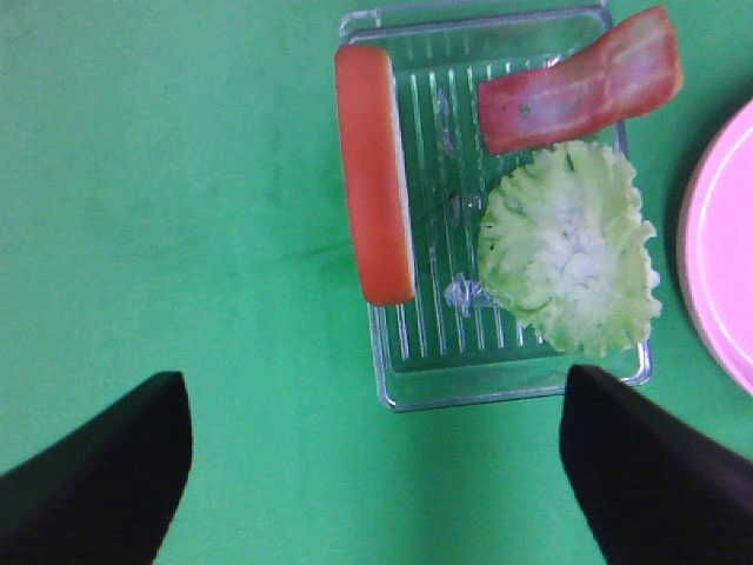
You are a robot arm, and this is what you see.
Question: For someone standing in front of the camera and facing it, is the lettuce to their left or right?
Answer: left

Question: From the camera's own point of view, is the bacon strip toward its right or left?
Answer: right

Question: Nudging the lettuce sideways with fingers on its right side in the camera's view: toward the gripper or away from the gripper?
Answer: toward the gripper

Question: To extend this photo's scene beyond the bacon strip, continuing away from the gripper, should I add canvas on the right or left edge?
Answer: right

